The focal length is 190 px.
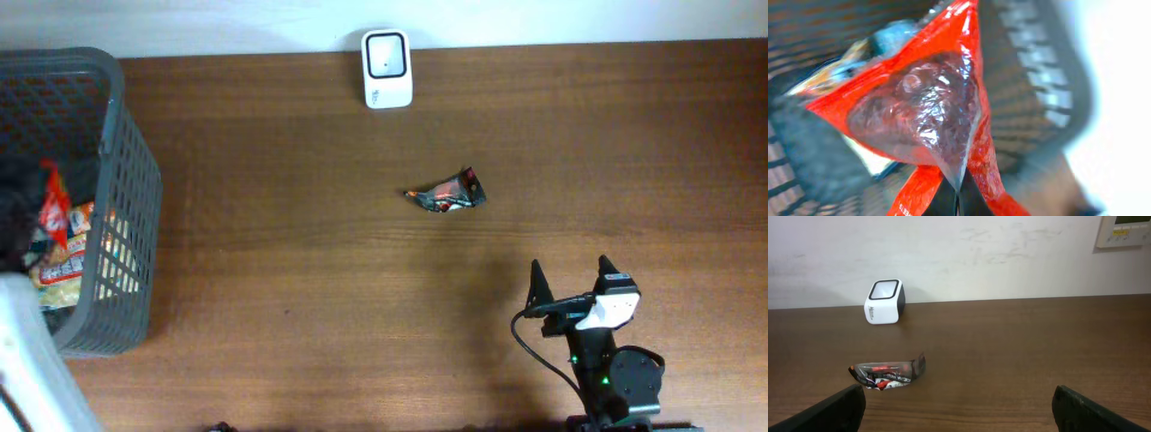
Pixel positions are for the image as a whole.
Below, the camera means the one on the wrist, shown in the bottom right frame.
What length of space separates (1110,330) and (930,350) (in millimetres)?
395

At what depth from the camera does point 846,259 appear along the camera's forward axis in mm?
593

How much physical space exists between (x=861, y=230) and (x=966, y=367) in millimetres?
488

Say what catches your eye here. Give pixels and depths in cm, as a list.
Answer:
- scanner (883,301): 50.7 cm

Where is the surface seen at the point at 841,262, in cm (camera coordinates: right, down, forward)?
(-36.2, -18.9, 59.9)

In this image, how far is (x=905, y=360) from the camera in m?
0.388

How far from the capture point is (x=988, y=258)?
560 millimetres

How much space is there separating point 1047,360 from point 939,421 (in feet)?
0.725

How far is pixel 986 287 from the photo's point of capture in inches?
23.75

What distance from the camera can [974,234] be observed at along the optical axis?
52.9cm

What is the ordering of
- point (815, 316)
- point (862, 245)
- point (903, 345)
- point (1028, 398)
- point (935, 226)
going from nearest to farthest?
point (1028, 398)
point (903, 345)
point (935, 226)
point (862, 245)
point (815, 316)

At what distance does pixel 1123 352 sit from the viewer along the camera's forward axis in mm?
359

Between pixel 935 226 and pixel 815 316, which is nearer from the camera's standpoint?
pixel 935 226

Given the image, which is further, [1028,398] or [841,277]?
[841,277]

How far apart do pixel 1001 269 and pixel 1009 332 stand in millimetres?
220

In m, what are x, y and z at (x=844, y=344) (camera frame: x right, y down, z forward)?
(-0.271, 0.049, 0.461)

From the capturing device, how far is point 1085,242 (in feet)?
1.695

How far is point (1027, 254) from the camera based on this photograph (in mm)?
545
